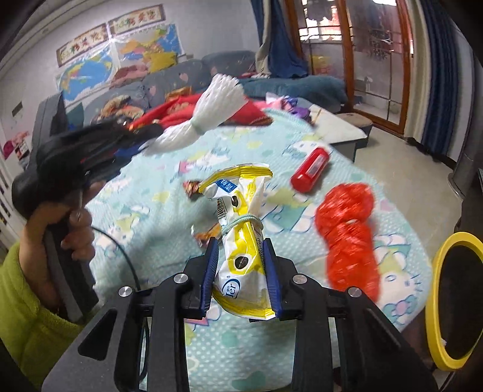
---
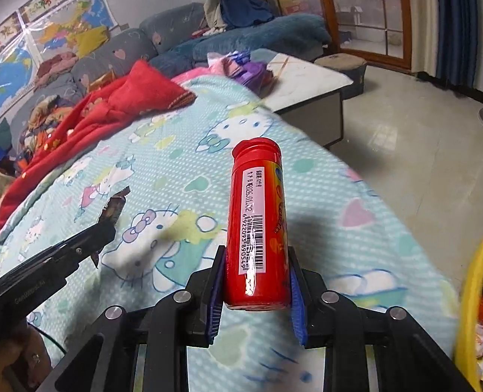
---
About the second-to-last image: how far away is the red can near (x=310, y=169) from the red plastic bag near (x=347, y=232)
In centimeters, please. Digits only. 12.4
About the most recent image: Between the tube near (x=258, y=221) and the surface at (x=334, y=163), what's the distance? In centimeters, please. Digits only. 13.1
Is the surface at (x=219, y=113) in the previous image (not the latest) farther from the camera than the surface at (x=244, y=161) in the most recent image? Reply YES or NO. YES
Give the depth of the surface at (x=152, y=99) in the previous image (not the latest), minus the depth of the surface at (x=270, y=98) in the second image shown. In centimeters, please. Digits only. 137.9
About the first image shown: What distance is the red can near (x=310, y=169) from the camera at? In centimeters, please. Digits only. 25.5
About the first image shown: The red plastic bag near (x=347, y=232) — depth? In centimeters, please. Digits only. 15.6
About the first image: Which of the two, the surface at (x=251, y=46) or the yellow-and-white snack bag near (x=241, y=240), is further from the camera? surface at (x=251, y=46)
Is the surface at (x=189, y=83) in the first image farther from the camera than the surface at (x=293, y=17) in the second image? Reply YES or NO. YES
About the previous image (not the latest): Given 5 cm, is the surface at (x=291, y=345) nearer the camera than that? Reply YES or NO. NO
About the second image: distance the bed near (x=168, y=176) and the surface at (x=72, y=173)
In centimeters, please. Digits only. 31.9
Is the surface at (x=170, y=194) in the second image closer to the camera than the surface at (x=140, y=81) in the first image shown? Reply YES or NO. YES
